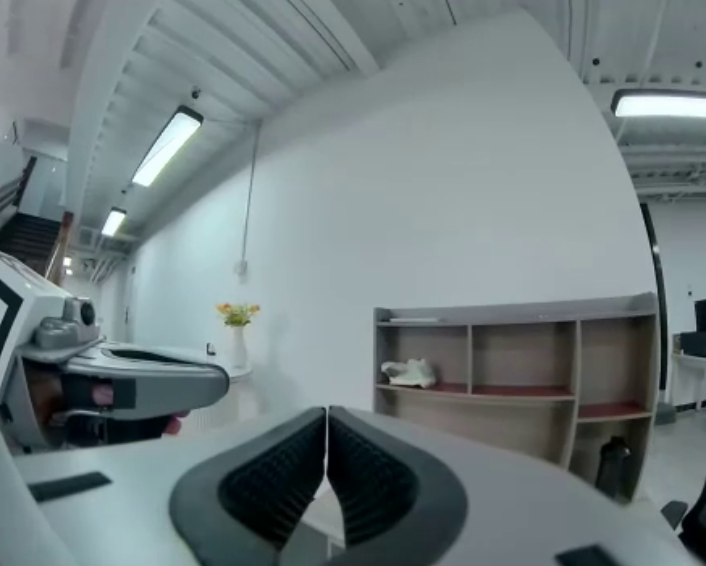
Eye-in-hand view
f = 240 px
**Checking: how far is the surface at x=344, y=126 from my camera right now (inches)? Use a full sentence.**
The surface at x=344, y=126 has a depth from the camera of 49.2 inches.

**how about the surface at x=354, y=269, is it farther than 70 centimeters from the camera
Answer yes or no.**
yes

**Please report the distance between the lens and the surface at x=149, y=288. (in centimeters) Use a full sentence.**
Seen from the camera, the surface at x=149, y=288 lies at a depth of 266.5 centimeters.

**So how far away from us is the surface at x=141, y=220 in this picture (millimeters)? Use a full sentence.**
From where the picture was taken, the surface at x=141, y=220 is about 3228 millimeters away.

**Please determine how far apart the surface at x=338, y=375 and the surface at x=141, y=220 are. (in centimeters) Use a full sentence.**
The distance from the surface at x=338, y=375 to the surface at x=141, y=220 is 439.1 centimeters.

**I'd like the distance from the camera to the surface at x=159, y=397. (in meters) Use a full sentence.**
Looking through the camera, the surface at x=159, y=397 is about 0.115 meters away.

